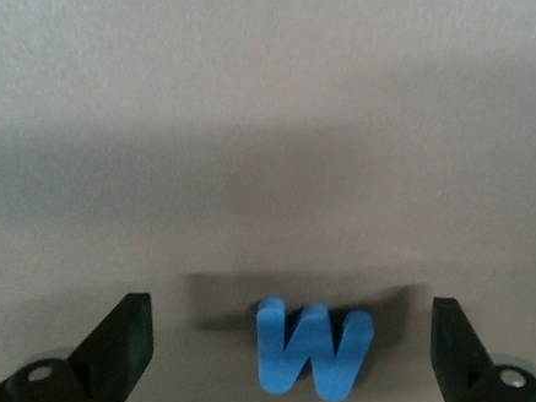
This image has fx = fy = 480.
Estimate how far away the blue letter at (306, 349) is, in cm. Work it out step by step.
Actual size: about 3.4 cm
Opposite edges: (257, 343), (363, 358)
Size in the image = sqrt((363 - 257)^2 + (358 - 343)^2) = 107 px
Depth = focal length * actual size / size in the image = 480 * 3.4 / 107 = 15.3 cm
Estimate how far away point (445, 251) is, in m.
0.15
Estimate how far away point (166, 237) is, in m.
0.15
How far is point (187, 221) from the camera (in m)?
0.15
